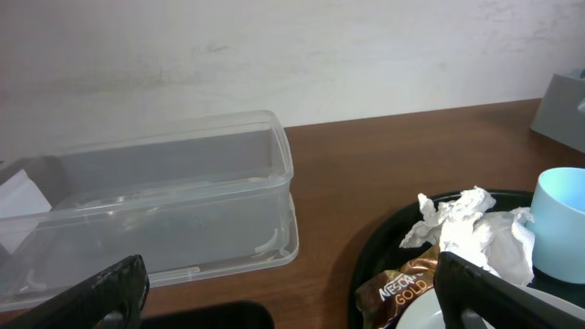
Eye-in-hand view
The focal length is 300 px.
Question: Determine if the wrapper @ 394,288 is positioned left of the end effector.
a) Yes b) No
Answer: b) No

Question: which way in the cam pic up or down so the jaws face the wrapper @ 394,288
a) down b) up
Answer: a) down

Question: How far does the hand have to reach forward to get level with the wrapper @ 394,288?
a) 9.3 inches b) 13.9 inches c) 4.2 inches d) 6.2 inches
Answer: c) 4.2 inches

